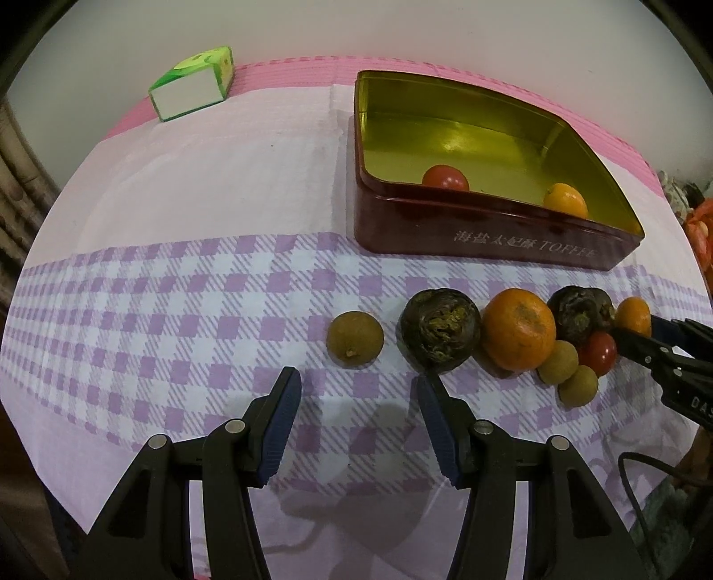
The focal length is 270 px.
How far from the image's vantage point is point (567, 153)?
0.674ft

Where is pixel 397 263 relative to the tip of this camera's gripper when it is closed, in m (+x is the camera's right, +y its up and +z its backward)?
(0.022, 0.056, -0.023)

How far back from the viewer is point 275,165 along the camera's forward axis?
188mm

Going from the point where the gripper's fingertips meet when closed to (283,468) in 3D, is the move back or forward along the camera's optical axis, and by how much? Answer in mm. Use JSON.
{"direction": "back", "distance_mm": 25}

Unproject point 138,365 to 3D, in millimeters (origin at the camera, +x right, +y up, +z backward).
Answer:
(-129, -38, -121)

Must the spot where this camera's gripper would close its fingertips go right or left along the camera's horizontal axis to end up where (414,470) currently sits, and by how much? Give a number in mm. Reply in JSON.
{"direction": "right", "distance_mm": 26}

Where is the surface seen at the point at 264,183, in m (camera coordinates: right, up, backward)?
(-0.068, 0.085, -0.179)

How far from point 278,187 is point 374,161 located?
7.5 cm

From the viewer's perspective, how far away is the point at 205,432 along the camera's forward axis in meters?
0.110

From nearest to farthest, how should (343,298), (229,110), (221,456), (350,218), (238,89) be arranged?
(221,456) < (343,298) < (350,218) < (229,110) < (238,89)

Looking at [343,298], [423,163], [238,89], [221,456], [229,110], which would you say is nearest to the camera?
[221,456]

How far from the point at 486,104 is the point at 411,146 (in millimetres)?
110

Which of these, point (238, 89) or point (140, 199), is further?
point (238, 89)

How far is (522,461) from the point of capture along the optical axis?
2.37 inches

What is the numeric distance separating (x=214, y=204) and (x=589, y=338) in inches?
10.41

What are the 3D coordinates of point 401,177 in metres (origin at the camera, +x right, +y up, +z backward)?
(0.032, 0.090, -0.185)

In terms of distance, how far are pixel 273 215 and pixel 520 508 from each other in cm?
22.8

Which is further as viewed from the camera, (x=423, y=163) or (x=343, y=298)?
(x=423, y=163)

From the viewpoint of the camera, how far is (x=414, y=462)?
0.358 feet

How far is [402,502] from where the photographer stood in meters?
0.100

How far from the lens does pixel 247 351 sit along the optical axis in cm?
12.9

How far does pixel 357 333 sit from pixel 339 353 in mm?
13

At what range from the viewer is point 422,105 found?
217 millimetres

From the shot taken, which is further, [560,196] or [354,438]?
[560,196]

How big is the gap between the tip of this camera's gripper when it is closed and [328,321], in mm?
29

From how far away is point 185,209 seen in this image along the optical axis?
16.9 cm

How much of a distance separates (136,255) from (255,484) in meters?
0.181
